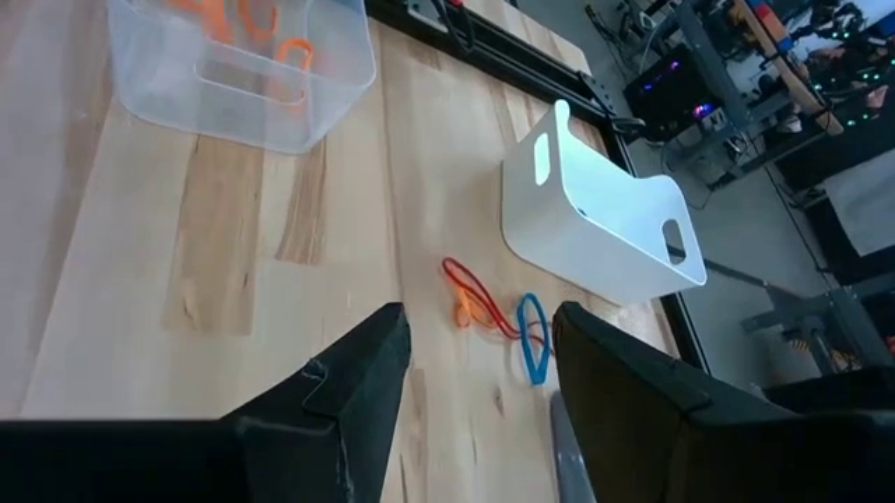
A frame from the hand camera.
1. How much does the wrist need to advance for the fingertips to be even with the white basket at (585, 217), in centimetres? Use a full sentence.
Along the gripper's pointing direction, the white basket at (585, 217) lies ahead of the fingertips by 24.1 centimetres.
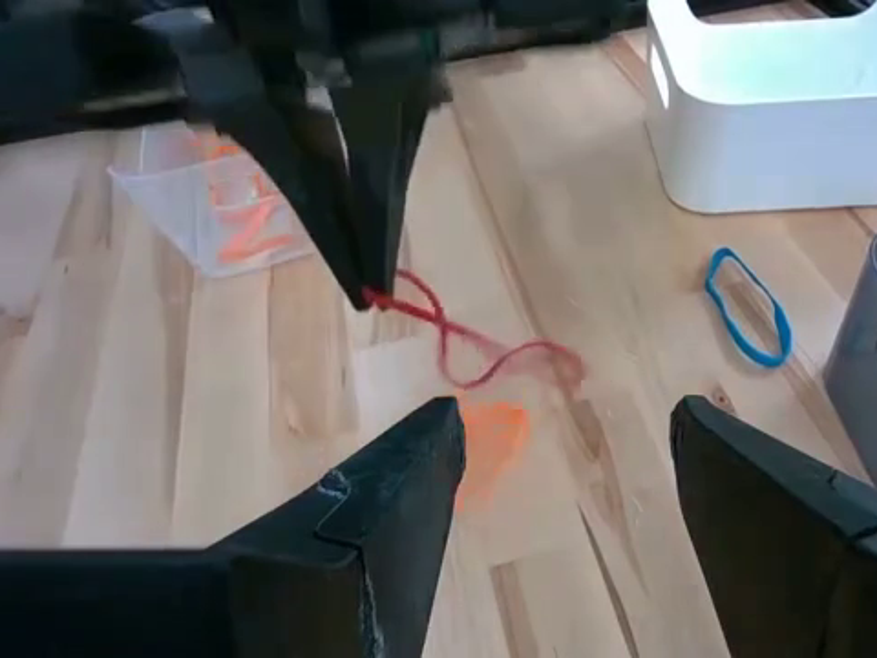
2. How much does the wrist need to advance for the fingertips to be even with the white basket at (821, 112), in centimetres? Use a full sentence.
Along the gripper's pointing direction, the white basket at (821, 112) lies ahead of the fingertips by 23.4 centimetres.
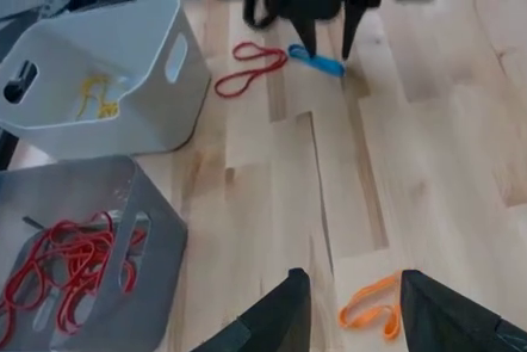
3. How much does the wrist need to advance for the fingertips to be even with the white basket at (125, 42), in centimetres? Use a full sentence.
Along the gripper's pointing direction, the white basket at (125, 42) lies ahead of the fingertips by 36.9 centimetres.
